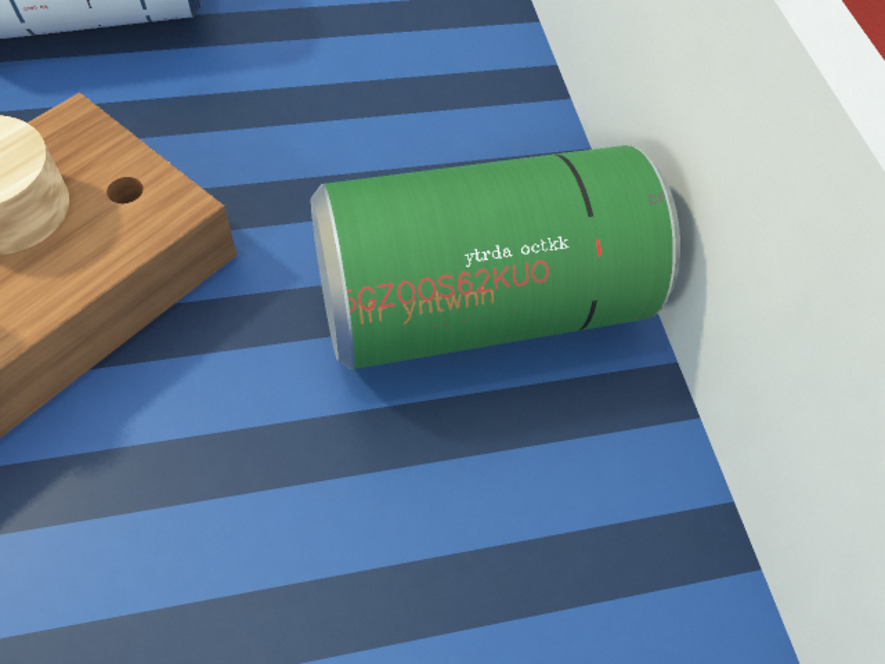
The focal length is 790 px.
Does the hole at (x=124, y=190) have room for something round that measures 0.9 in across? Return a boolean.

false

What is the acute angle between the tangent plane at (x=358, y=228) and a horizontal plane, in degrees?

9

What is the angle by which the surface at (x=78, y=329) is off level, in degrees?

90

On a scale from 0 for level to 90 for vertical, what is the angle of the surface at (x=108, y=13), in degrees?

67

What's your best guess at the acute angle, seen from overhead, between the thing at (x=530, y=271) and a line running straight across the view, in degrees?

13

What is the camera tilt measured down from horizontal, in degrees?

58

